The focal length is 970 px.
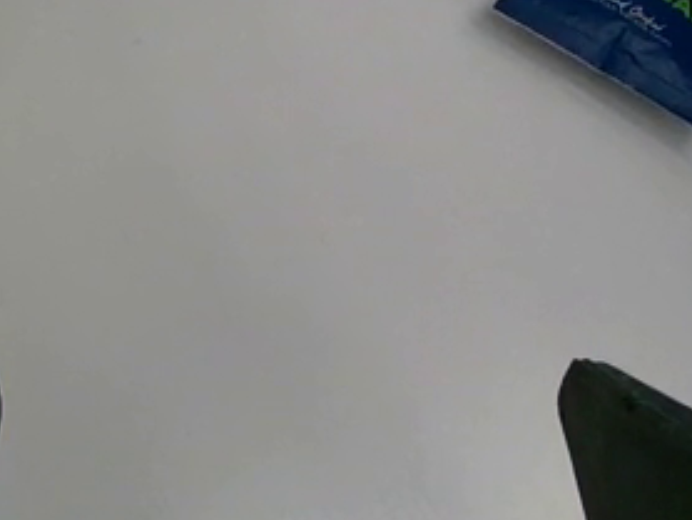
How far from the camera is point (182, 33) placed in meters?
0.49

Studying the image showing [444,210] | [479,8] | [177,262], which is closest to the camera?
[177,262]

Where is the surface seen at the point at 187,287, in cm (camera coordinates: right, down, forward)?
(-7.2, 1.2, 43.8)

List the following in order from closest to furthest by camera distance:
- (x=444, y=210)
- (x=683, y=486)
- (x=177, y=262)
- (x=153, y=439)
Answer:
(x=683, y=486) → (x=153, y=439) → (x=177, y=262) → (x=444, y=210)

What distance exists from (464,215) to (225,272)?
125mm

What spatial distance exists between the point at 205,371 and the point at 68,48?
0.584 ft

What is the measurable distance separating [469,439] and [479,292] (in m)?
0.07

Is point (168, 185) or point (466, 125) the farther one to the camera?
point (466, 125)

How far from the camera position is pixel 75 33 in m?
0.48

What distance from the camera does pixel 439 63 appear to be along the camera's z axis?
52.4cm

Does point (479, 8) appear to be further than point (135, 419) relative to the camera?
Yes

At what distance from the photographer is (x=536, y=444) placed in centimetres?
44.9

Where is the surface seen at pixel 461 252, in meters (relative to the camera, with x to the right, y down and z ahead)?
(0.056, -0.004, 0.480)

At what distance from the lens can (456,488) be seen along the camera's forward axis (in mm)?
432

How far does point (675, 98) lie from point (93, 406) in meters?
0.34

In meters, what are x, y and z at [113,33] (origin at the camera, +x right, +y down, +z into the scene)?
(-0.117, -0.114, 0.483)

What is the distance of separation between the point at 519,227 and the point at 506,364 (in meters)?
0.07

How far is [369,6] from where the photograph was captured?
0.53m

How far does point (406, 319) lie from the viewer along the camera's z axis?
45.8 centimetres

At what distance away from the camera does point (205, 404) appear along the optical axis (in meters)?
0.42

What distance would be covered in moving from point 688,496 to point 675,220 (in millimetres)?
438

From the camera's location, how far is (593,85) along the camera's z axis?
54.3cm

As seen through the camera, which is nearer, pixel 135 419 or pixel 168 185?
pixel 135 419
